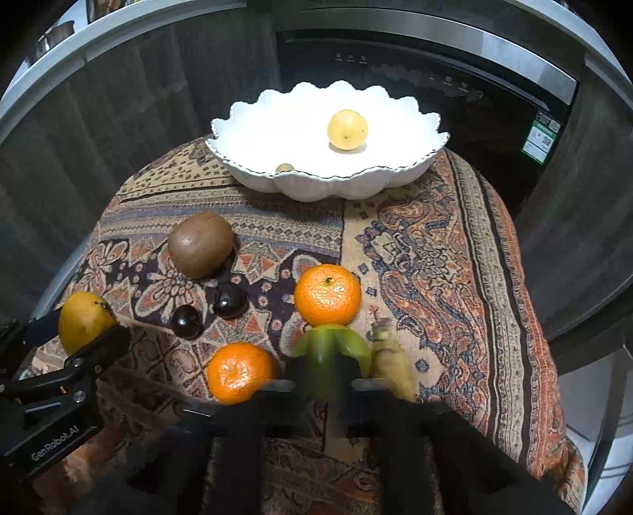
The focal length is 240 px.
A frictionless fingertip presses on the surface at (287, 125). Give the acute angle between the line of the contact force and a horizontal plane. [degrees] 62°.
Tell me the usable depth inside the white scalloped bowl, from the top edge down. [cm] 6 cm.
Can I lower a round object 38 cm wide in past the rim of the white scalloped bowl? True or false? False.
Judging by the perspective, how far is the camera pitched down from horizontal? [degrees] 54°.
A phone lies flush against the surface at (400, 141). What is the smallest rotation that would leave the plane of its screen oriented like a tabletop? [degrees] 35°.
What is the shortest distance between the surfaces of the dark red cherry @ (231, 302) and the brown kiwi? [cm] 2 cm.
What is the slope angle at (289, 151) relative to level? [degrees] 8°.
